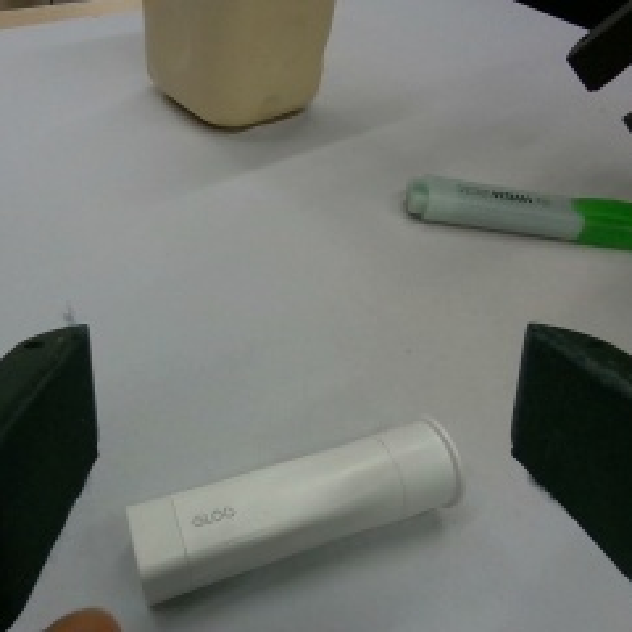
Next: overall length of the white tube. approximately 8.6 cm
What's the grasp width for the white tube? approximately 2.2 cm
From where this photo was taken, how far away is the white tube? approximately 14.0 cm
